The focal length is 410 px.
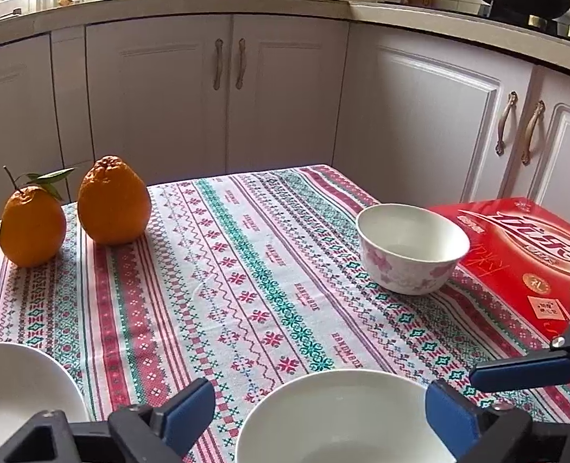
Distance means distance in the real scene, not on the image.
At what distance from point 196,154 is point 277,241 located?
2.508ft

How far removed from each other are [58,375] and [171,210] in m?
0.297

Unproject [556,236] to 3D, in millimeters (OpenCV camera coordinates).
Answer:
(421, -5, 530)

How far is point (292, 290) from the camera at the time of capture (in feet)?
1.208

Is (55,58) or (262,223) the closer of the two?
(262,223)

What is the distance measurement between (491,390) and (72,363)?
287 mm

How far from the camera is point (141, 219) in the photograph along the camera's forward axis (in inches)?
16.06

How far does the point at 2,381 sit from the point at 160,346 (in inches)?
5.08

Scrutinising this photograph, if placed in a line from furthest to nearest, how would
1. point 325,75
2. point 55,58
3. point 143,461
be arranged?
1. point 325,75
2. point 55,58
3. point 143,461

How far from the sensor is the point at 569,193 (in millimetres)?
652

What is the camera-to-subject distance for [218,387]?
26.7 cm

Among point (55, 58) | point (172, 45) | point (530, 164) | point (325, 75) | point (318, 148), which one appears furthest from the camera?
point (318, 148)

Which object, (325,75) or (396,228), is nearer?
(396,228)

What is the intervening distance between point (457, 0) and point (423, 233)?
1.332 metres

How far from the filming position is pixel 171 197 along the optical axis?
0.514 meters

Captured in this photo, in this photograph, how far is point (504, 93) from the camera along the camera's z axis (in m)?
0.728

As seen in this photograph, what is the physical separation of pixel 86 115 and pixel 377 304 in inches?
35.12

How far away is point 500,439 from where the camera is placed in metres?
0.073

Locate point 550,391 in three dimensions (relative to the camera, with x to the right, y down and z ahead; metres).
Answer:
(0.219, 0.126, 0.262)

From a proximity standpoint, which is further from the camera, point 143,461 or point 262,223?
point 262,223

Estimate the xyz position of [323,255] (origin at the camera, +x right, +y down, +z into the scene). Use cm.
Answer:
(4.0, 2.5, 42.0)

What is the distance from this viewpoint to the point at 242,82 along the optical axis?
1081mm

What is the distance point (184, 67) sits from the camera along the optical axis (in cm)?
98.2
